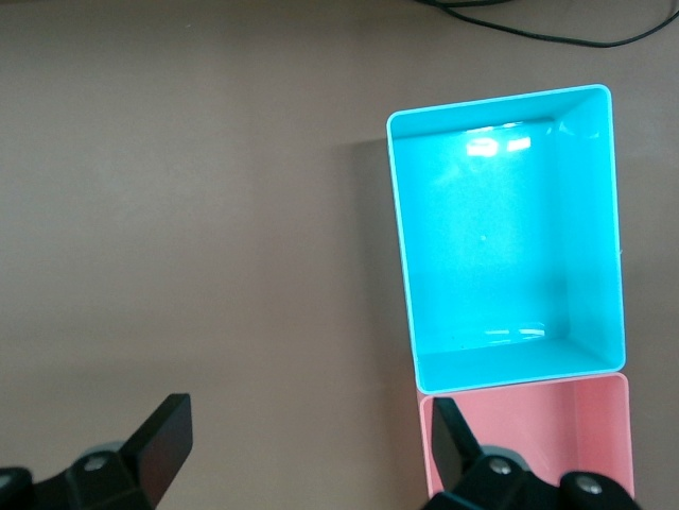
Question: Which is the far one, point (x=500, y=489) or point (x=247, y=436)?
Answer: Point (x=247, y=436) is deeper.

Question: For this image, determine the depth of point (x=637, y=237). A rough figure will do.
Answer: Estimated at 544 millimetres.

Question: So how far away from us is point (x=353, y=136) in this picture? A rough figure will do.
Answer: Depth: 538 millimetres.

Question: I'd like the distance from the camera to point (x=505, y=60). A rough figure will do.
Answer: It's roughly 524 millimetres from the lens.

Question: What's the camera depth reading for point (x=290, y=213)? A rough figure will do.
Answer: 550 millimetres from the camera.

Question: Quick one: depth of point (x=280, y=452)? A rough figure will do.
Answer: Around 587 millimetres.

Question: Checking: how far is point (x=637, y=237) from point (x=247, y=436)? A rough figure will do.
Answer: About 602 millimetres apart.

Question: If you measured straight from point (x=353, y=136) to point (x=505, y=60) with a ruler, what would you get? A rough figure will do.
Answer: Roughly 217 millimetres.

